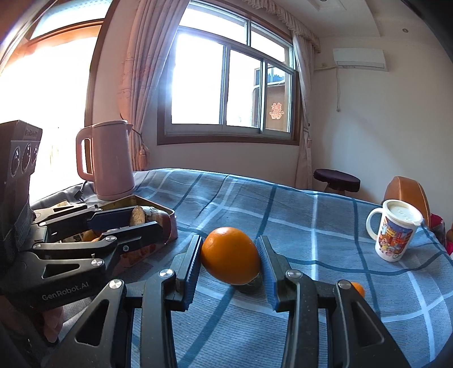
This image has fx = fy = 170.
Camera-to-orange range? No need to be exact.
4 inches
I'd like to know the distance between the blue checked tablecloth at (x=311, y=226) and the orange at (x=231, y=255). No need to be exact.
11 inches
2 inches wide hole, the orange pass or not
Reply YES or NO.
YES
